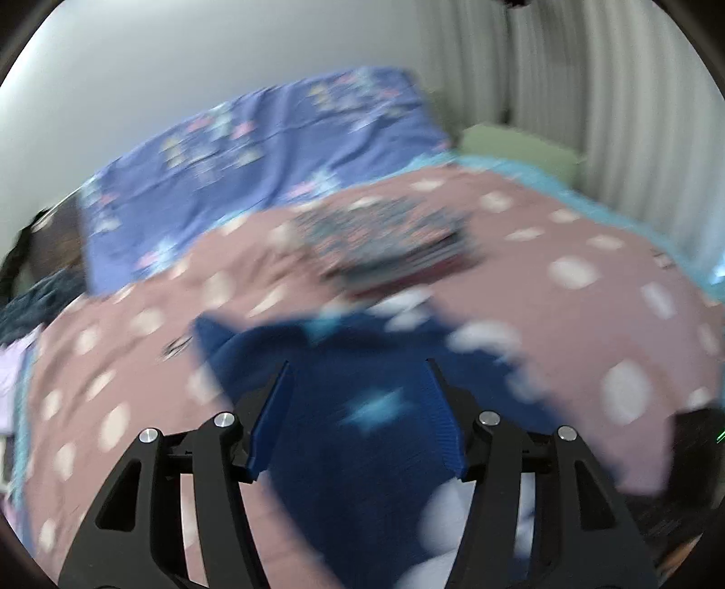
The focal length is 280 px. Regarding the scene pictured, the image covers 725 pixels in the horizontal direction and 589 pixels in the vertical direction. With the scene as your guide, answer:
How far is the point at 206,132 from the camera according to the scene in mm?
747

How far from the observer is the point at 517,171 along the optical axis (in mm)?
709

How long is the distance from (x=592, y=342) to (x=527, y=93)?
1.093 m

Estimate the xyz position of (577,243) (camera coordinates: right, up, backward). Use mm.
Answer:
(383, 89, -378)

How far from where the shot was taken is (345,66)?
3.042 ft

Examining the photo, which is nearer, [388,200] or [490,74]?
[388,200]

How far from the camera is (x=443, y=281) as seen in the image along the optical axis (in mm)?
346

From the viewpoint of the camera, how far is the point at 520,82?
0.751m

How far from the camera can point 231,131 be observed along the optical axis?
77.8cm

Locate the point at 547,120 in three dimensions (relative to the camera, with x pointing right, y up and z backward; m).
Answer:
(0.738, 0.681, -0.757)

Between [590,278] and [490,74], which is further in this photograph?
[490,74]

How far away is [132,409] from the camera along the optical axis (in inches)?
10.01

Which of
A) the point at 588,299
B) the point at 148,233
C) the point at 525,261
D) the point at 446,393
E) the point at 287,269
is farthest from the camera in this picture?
the point at 148,233

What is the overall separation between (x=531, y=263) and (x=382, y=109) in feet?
3.011

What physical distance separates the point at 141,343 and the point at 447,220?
1.987 feet

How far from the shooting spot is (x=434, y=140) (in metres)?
0.982

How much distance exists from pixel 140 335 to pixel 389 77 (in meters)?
1.256

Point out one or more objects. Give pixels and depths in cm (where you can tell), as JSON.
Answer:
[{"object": "pink spotted blanket", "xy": [567, 272], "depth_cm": 31.7}, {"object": "purple-blue printed sheet", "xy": [254, 150], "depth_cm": 82.3}, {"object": "dark blue fleece garment", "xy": [381, 408]}]
